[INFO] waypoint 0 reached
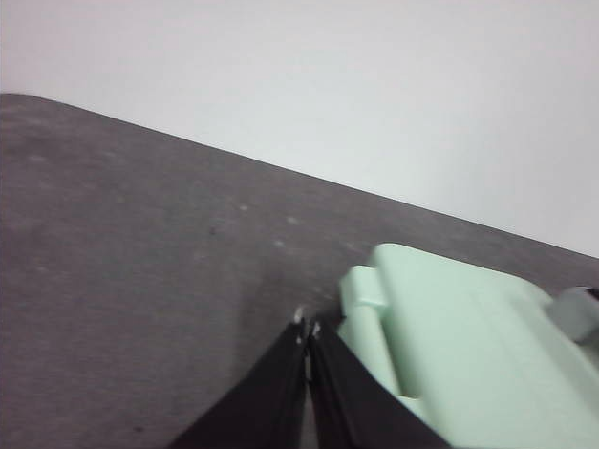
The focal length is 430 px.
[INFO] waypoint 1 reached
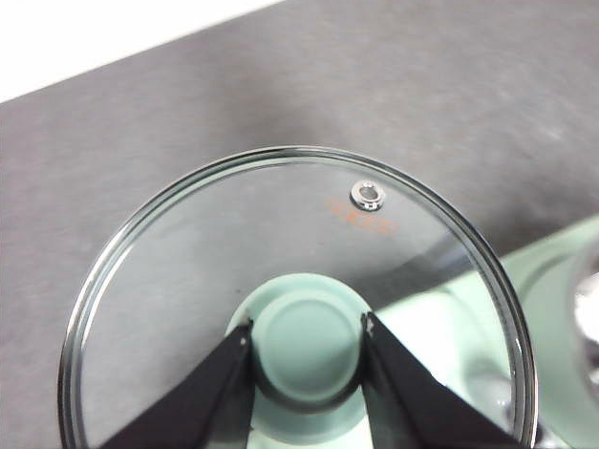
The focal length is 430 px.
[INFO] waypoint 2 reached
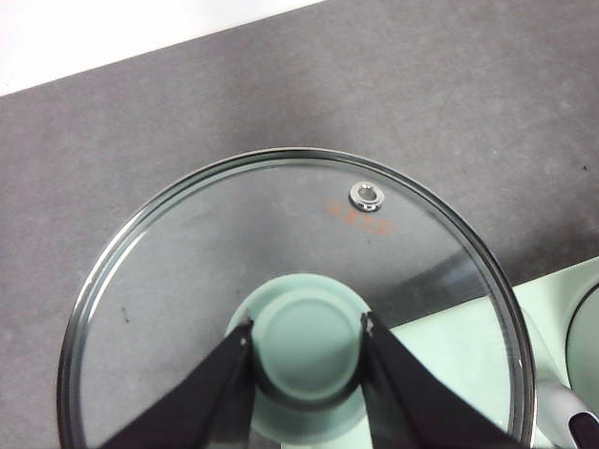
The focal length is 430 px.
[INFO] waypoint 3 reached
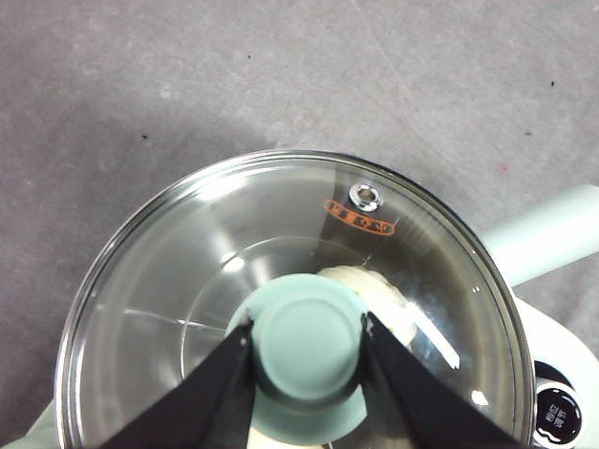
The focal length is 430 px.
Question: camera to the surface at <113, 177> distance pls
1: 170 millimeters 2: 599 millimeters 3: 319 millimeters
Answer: 3

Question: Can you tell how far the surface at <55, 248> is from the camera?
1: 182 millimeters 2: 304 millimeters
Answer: 2

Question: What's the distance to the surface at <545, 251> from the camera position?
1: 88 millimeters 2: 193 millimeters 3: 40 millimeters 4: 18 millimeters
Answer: 2

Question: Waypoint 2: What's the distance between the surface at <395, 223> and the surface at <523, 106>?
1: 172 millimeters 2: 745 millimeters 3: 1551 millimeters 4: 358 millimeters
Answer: 4

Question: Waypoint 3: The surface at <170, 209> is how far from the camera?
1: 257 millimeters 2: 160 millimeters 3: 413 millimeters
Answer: 2

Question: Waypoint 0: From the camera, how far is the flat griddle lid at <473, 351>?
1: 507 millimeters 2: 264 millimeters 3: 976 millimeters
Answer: 2

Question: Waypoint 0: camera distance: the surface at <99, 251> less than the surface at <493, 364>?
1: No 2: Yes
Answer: 1

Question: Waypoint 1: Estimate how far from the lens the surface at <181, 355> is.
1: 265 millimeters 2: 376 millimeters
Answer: 2

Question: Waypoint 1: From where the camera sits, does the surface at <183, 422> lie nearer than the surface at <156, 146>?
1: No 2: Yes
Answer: 2

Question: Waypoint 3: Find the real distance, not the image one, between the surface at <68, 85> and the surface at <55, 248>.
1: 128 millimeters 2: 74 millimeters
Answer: 1

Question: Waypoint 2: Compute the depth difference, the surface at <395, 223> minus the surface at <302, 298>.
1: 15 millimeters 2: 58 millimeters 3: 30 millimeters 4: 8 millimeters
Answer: 2

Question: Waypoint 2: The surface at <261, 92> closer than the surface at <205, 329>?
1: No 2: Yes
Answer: 1

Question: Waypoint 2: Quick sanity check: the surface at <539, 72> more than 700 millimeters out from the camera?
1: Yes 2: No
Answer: 2

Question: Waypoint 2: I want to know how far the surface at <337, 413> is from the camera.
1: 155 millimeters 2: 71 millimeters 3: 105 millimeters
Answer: 3

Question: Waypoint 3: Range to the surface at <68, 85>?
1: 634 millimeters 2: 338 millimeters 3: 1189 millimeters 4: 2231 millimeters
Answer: 2

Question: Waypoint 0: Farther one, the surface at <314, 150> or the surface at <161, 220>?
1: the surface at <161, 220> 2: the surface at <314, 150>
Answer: 2

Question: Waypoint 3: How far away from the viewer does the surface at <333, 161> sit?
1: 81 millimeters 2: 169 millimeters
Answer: 2

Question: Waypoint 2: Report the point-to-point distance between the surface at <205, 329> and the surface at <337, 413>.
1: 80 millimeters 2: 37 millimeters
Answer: 1

